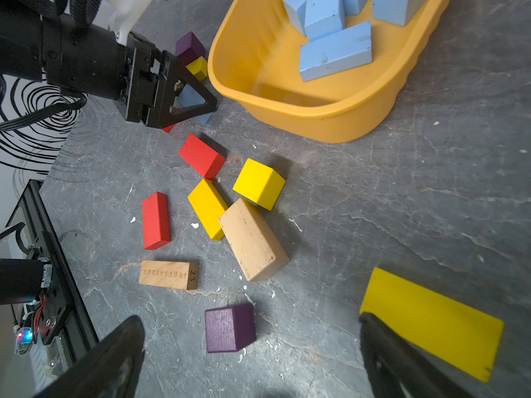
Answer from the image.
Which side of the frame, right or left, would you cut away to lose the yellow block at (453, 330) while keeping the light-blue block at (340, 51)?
right
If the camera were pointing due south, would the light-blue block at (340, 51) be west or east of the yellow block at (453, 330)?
east
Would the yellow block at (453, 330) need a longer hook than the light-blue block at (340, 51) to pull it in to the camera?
no
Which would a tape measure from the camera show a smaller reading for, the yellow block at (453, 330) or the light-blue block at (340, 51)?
the yellow block
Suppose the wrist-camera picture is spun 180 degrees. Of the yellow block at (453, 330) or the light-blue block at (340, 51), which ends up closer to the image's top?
the yellow block
